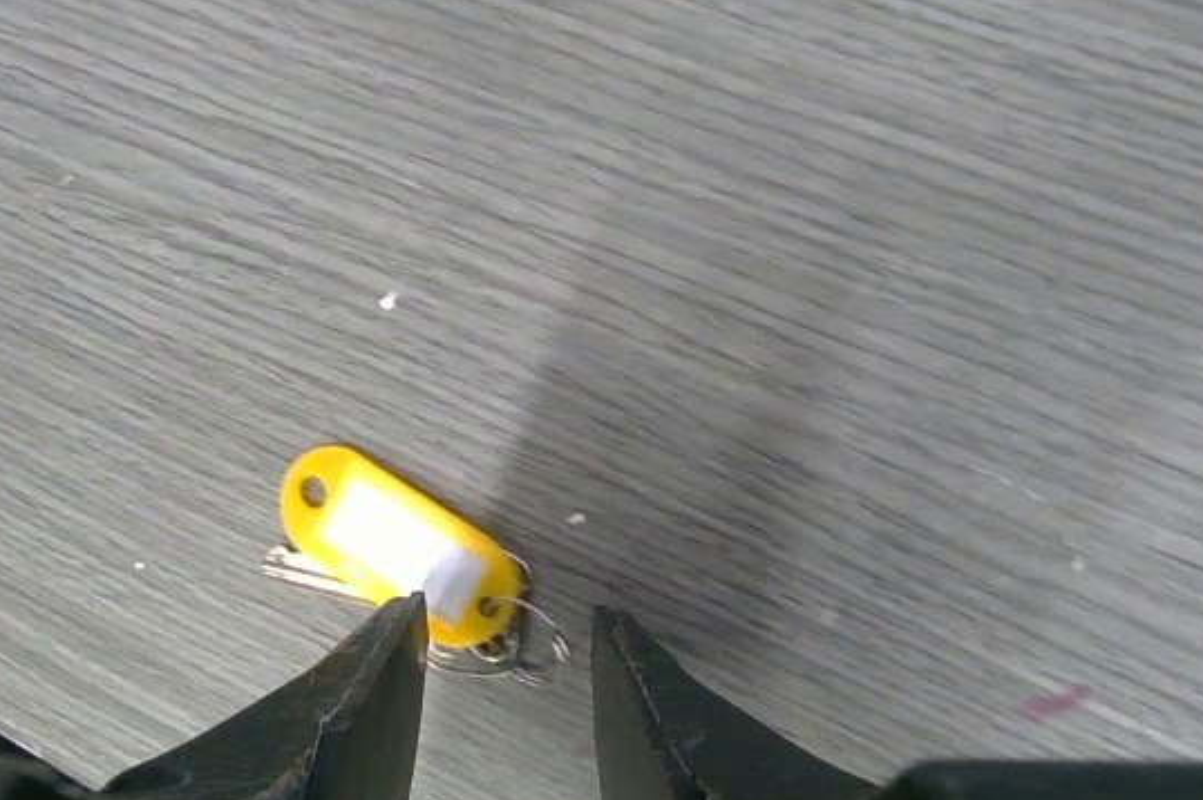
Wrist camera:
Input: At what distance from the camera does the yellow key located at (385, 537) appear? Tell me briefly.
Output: The yellow key located at (385, 537) appears at a camera distance of 15.6 centimetres.
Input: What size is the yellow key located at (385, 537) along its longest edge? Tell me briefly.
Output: Lengthwise, the yellow key located at (385, 537) comes in at around 4.9 centimetres.
